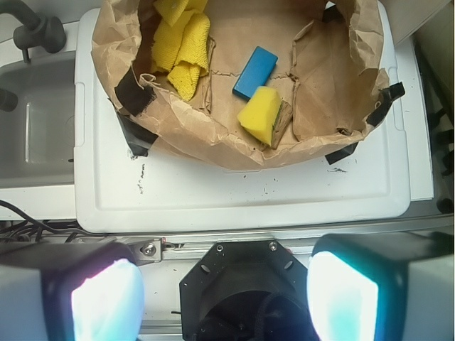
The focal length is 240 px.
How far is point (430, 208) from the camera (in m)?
0.274
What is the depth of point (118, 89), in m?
0.169
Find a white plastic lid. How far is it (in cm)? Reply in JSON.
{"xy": [248, 191], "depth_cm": 27.9}
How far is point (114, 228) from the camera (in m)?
0.281
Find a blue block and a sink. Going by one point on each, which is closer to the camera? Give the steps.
Blue block: pixel (254, 72), depth ≈ 27.1 cm
Sink: pixel (35, 128), depth ≈ 32.7 cm
Depths: 27.1 < 32.7
Closer: blue block
